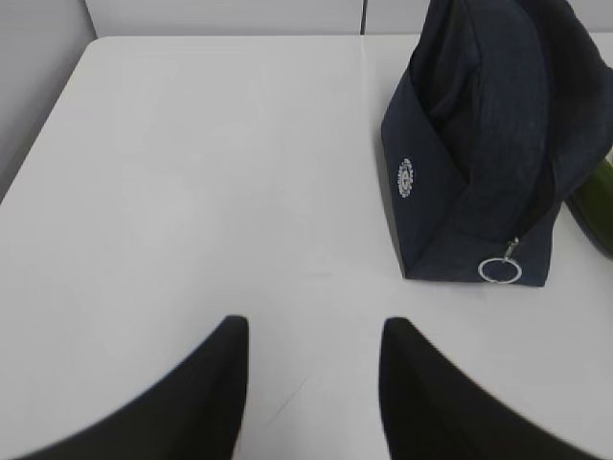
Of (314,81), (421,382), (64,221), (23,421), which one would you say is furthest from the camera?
(314,81)

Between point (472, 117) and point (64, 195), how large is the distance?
38.6 cm

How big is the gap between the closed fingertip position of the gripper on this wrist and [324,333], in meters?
0.272

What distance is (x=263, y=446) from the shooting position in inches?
12.96

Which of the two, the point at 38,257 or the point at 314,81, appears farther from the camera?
the point at 314,81

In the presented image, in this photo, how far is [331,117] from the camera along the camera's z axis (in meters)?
0.558

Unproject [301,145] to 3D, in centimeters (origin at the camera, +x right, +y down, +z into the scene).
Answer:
(-0.6, -7.8, 52.7)

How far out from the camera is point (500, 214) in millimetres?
328

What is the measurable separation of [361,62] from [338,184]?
0.226 meters

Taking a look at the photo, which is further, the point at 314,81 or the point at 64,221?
the point at 314,81

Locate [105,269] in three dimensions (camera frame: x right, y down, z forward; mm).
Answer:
(-177, 49, 418)

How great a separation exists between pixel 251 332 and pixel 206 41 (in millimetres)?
443

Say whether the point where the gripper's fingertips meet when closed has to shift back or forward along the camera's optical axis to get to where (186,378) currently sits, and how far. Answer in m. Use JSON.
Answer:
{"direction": "back", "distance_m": 0.036}

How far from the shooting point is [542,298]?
40.8cm

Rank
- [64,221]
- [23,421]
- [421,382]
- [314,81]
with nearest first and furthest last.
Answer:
[421,382], [23,421], [64,221], [314,81]

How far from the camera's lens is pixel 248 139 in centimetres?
53.1

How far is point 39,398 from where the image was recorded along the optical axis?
34.6 cm

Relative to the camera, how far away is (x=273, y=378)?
14.16 inches

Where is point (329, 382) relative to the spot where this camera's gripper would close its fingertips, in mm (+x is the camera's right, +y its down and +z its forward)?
(15, 93, 239)

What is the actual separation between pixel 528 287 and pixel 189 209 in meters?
0.320

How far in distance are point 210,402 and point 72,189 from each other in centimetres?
46.1

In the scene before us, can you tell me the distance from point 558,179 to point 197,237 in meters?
0.302

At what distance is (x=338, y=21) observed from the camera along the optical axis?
0.683m

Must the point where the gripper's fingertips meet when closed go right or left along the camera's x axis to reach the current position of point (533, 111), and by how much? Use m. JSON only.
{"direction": "right", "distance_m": 0.143}

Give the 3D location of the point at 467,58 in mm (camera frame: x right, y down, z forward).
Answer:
(114, -109, 333)

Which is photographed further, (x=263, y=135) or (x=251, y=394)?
(x=263, y=135)

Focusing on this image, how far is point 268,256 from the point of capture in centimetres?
43.1
